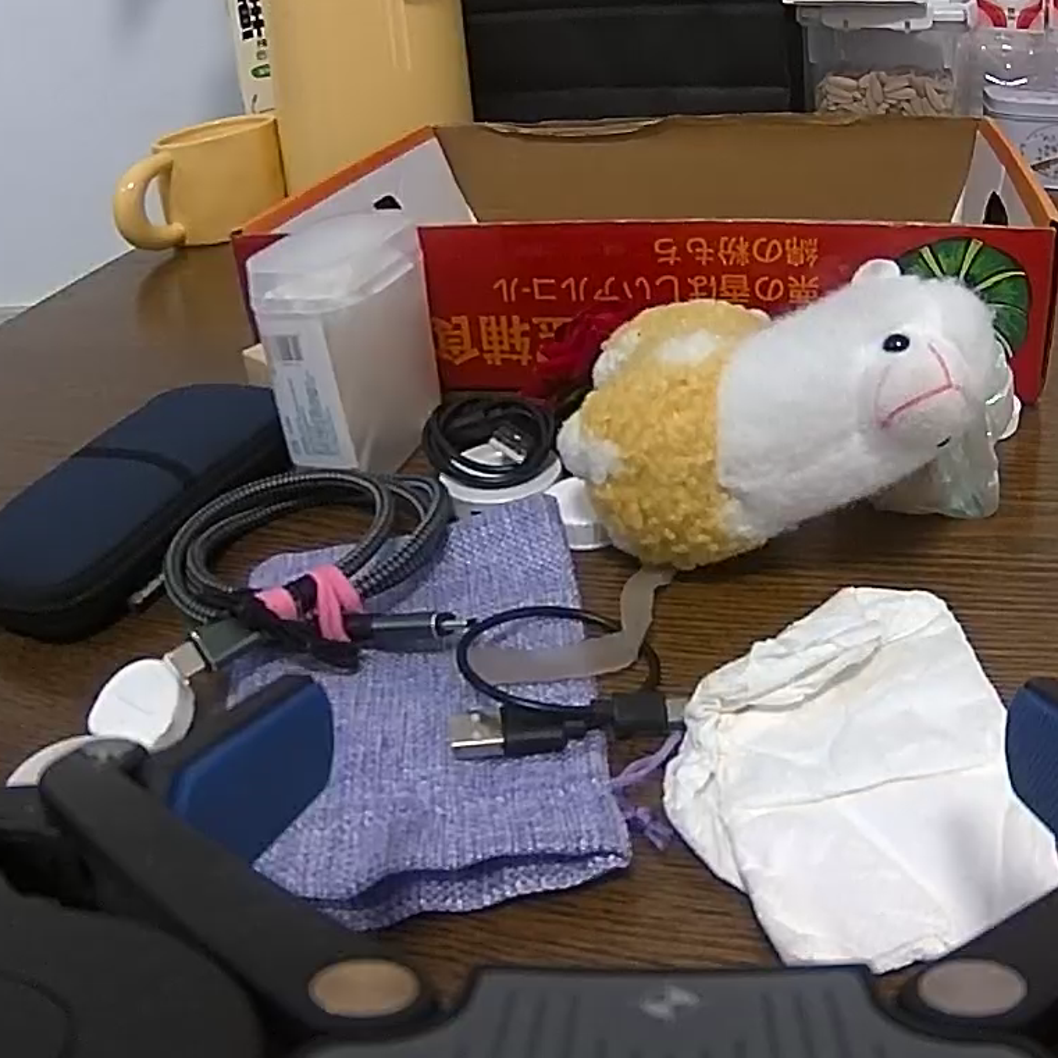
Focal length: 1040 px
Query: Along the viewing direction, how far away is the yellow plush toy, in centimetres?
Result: 26.5 centimeters.
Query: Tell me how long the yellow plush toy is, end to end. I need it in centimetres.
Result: 11.5 centimeters.
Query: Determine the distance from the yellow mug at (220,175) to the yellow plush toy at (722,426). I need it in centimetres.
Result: 53.9 centimeters.
